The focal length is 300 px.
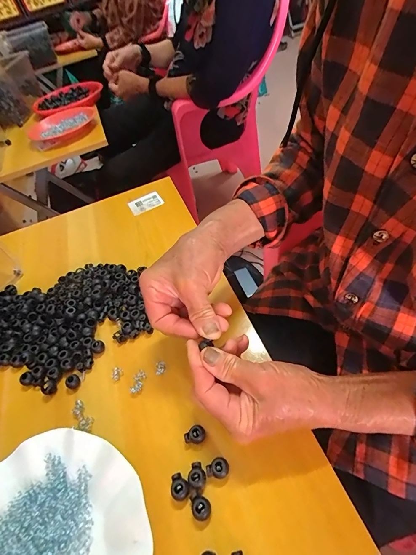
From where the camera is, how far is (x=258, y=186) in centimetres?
35.1

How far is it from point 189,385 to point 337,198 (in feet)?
0.775

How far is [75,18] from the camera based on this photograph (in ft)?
5.039

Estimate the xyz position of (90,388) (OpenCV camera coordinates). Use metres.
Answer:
(-0.132, 0.125, 0.336)

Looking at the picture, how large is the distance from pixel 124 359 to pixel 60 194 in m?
1.036

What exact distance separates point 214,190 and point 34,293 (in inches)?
45.41

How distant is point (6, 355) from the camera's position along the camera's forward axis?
372 mm

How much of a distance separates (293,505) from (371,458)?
0.117 m

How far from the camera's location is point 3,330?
0.393 metres

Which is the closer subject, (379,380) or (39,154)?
(379,380)

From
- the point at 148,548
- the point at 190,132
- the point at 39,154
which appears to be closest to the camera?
the point at 148,548

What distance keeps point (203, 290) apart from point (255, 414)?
0.113 metres

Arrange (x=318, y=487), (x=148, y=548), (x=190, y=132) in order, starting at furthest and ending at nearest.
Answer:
(x=190, y=132) > (x=318, y=487) > (x=148, y=548)

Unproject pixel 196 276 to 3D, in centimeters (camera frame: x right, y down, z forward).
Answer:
(-1.1, -0.1, 27.8)

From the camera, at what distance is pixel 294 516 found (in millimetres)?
238

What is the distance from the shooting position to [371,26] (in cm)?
21.5

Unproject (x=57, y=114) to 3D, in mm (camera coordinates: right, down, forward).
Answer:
(-451, -487, 897)

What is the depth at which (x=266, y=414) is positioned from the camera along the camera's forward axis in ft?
0.782

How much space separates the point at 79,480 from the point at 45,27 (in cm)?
214.2

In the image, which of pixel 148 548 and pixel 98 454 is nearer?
pixel 148 548

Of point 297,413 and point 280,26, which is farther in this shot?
point 280,26

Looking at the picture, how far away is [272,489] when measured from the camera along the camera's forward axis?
0.823 ft

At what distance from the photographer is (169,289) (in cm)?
28.7
